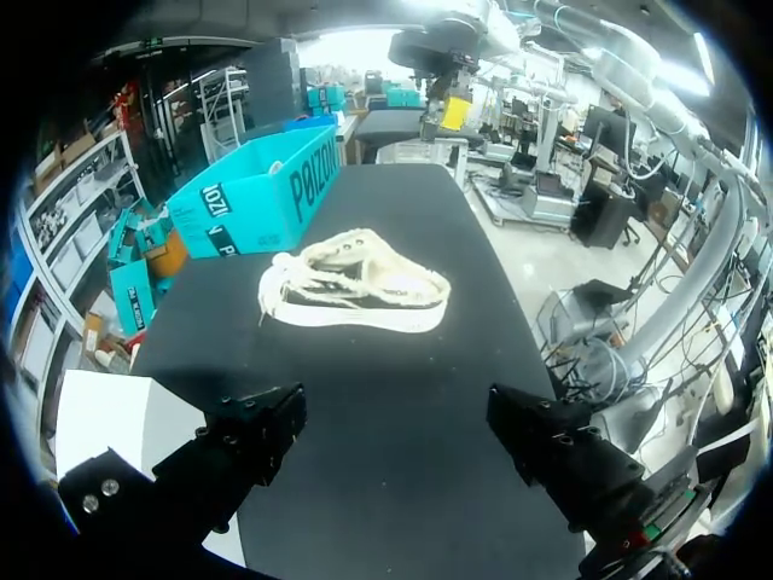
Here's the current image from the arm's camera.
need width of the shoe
about 118 millimetres
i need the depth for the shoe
about 274 millimetres
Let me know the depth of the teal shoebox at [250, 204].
about 361 millimetres
